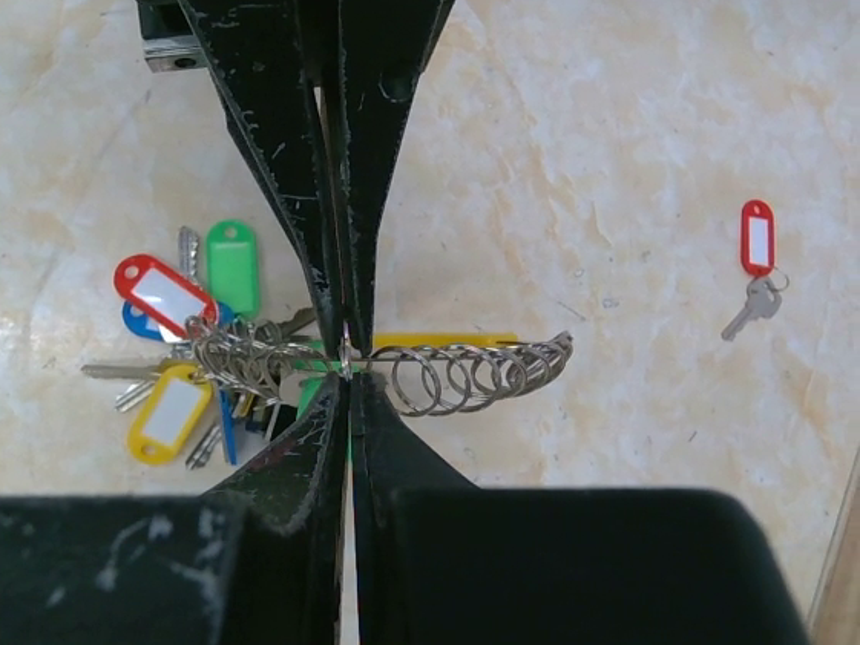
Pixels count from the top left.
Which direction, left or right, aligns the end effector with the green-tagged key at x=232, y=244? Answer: left
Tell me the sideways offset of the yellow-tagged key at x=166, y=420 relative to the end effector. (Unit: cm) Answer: 8.3cm left
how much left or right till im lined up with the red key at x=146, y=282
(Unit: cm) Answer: 9.1cm left
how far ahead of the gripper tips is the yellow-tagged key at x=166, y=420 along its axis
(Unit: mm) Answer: 46mm
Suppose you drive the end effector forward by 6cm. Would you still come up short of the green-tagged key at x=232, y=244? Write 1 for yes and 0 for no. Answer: 1
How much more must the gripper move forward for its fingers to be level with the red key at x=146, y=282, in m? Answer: 0.091m
